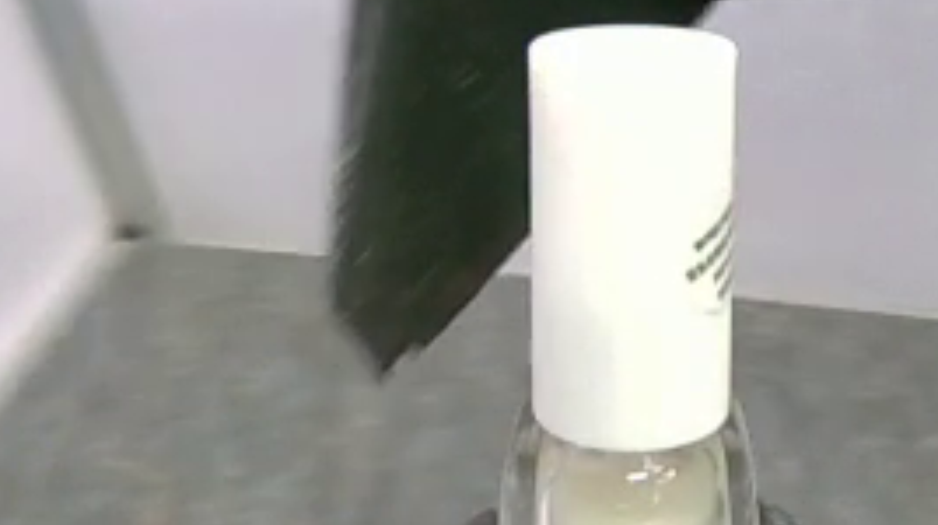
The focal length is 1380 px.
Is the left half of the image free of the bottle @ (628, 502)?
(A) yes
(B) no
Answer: A
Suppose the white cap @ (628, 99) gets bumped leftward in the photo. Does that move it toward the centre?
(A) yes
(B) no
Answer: A
